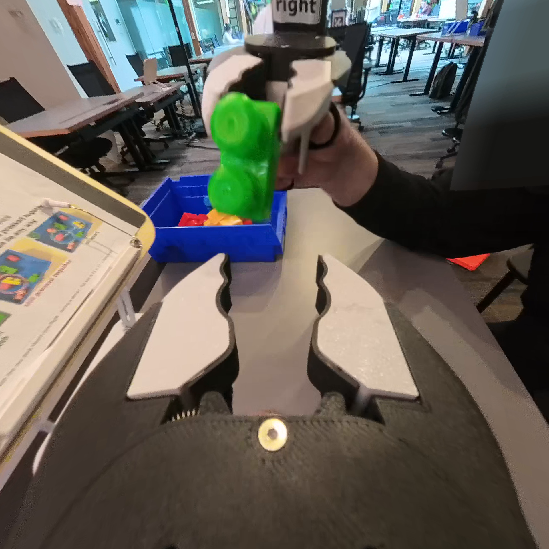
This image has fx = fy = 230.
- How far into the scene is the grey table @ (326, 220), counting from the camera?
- 21.8 inches
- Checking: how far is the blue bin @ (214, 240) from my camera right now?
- 17.0 inches
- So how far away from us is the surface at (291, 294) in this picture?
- 16.3 inches
